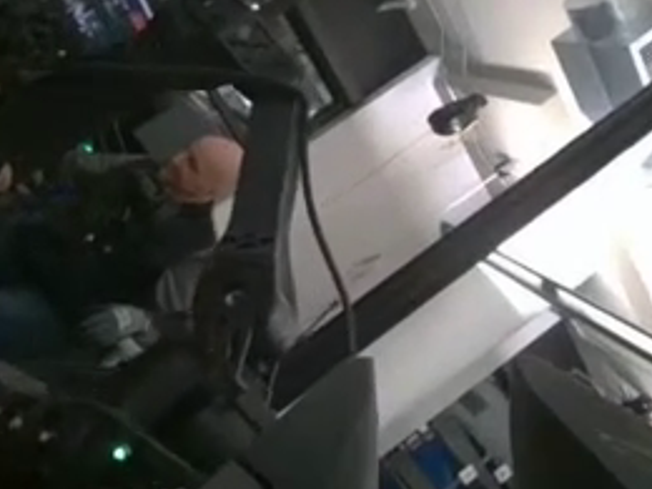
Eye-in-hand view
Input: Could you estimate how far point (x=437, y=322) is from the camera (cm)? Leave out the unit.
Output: 428.9
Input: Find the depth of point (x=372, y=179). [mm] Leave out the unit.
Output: 4600
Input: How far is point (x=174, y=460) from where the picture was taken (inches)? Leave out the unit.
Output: 19.7
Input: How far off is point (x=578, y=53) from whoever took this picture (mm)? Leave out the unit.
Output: 2900
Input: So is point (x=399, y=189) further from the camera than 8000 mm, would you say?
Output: no
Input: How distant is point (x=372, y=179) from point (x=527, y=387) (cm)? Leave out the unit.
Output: 452.7
